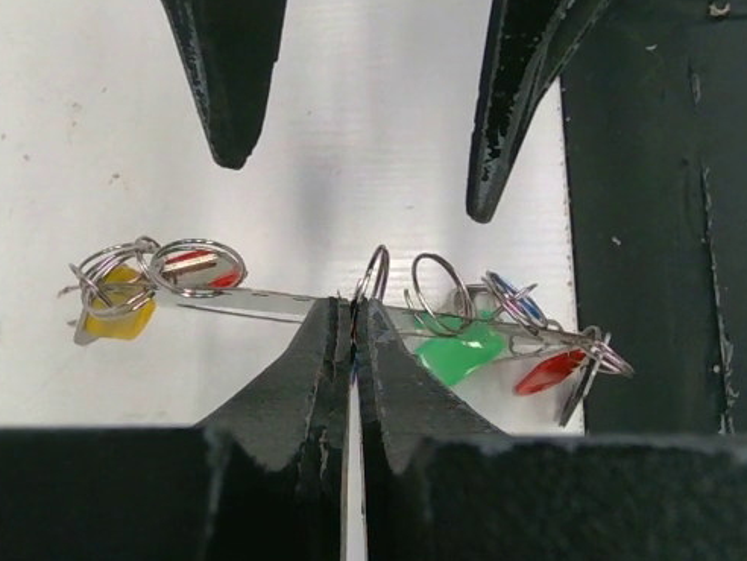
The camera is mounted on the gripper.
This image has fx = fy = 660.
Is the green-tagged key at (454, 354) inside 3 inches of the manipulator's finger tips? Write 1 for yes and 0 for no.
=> 0
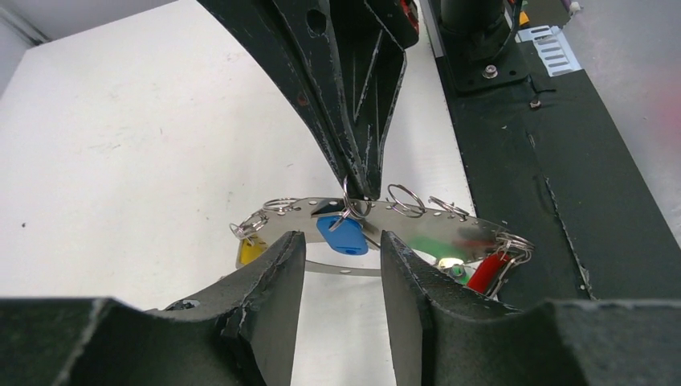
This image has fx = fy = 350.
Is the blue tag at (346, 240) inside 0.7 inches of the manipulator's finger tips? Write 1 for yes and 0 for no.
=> 0
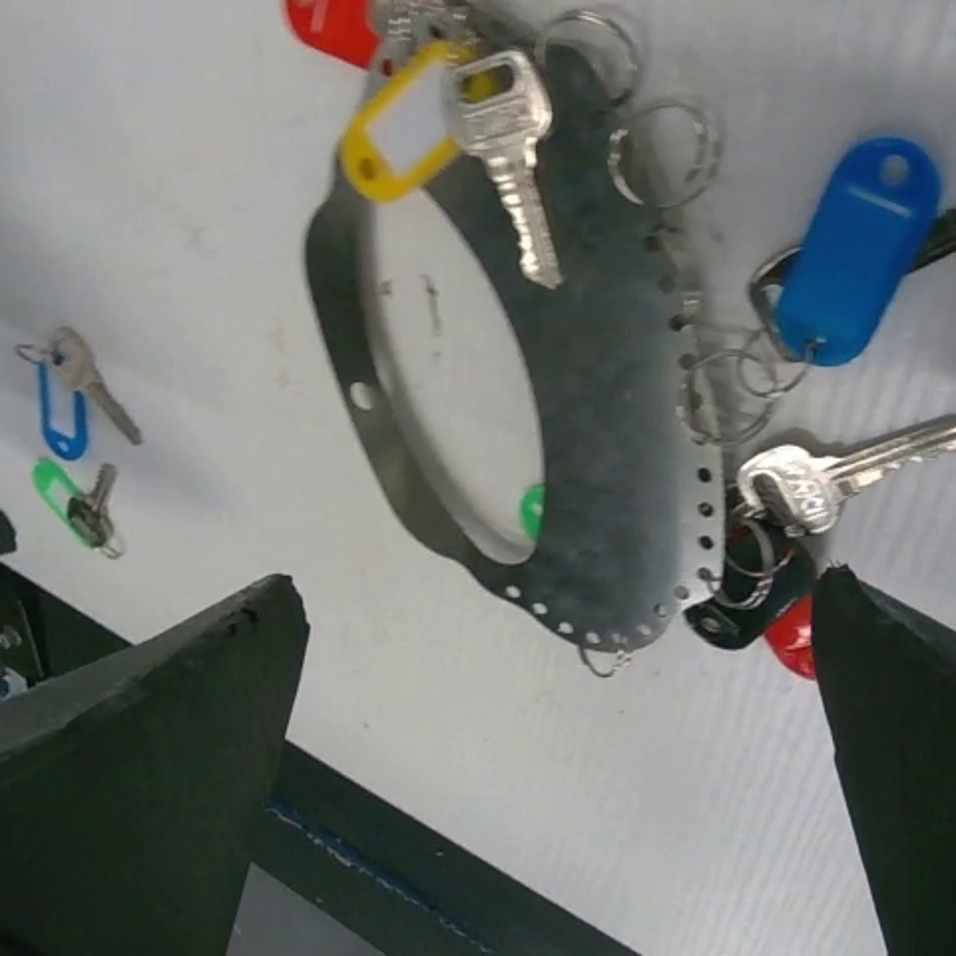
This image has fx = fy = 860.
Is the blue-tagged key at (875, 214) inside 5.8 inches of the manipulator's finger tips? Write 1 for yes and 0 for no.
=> 1
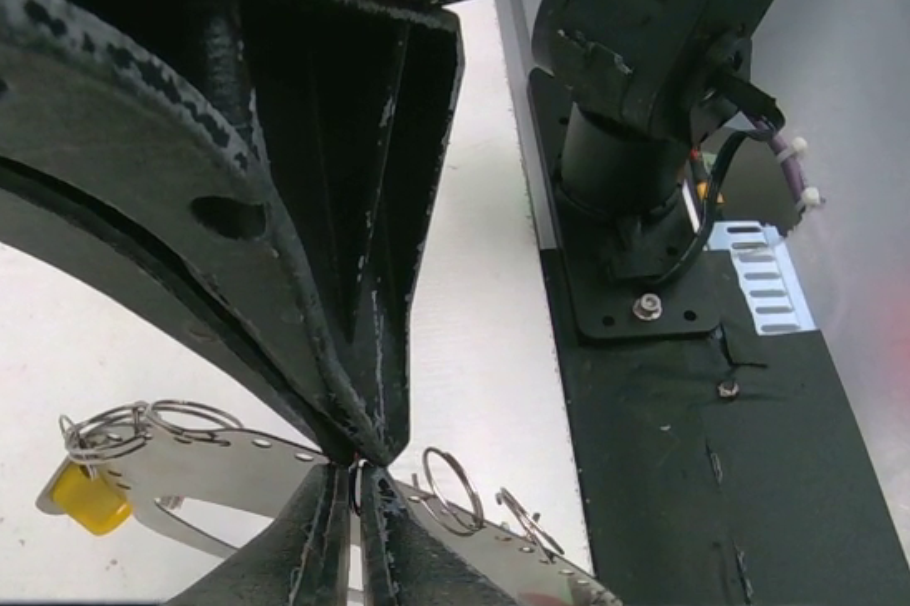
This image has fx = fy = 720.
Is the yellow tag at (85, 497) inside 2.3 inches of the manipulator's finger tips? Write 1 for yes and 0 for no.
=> 0
